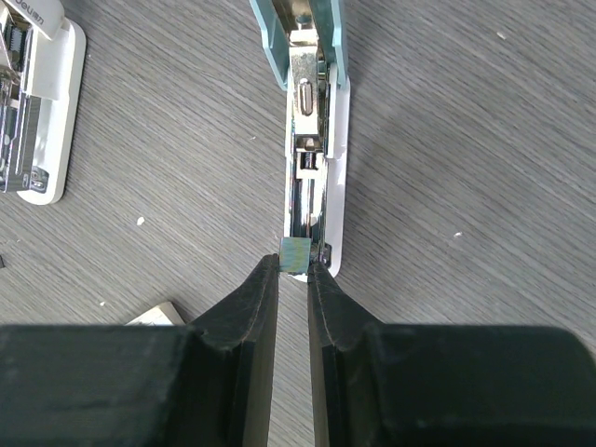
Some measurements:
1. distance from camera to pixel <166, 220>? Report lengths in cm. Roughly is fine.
21 cm
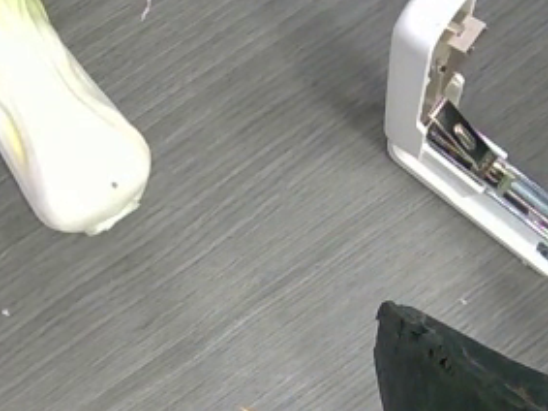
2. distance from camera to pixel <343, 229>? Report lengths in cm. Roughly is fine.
36 cm
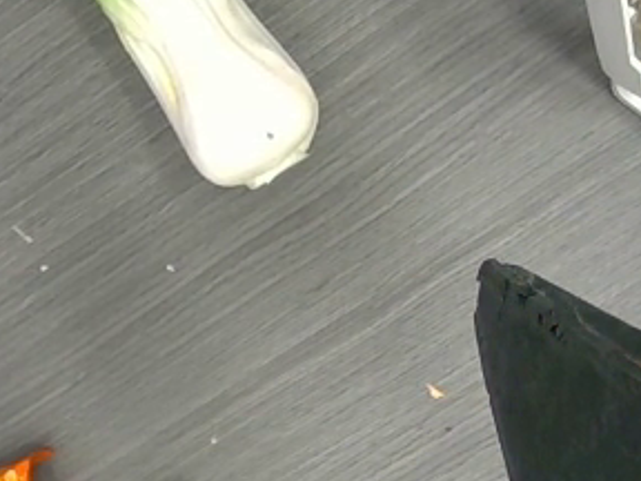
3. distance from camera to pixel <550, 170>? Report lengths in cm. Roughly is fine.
35 cm
